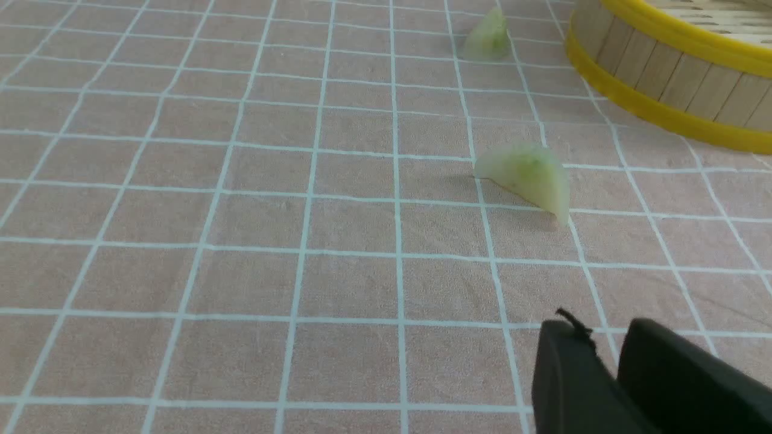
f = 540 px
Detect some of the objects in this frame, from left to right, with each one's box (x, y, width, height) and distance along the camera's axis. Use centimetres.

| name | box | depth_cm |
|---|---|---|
| green vegetable piece | [461, 7, 50, 54] | 44.1 |
| green vegetable piece | [473, 143, 96, 83] | 31.1 |
| yellow rimmed basket | [566, 0, 206, 154] | 34.3 |

